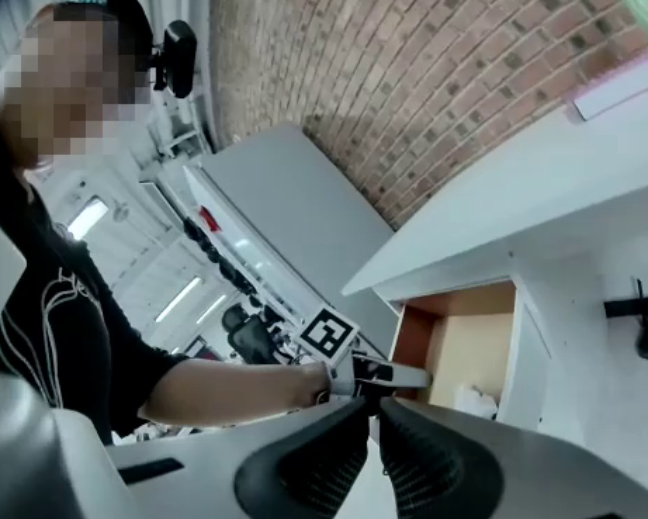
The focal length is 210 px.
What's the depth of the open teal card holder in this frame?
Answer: open teal card holder not visible
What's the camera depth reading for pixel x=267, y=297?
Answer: 1359 mm
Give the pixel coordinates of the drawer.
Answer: x=470, y=332
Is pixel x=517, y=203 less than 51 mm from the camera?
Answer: no
